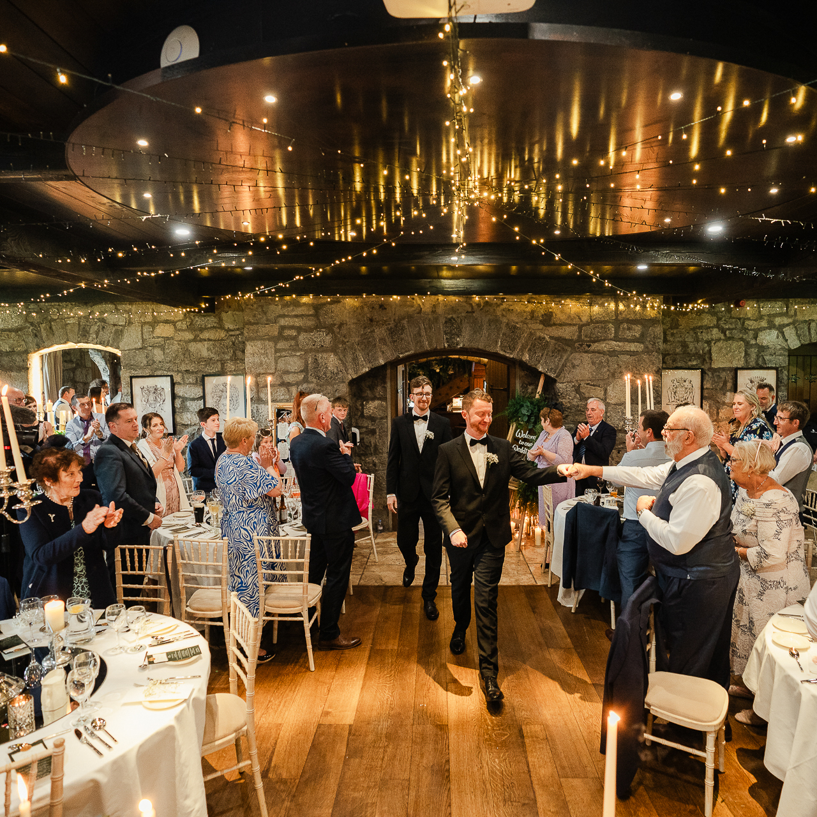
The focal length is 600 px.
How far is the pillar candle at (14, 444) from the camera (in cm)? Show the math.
Edges: (4, 394), (22, 483)
True size ~ 32.3 cm
Apparent size = sqrt((22 - 4)**2 + (483 - 394)**2) = 91 px
Distance from the camera = focal length * true size / apparent size = 600 * 32.3 / 91 = 213.0 cm
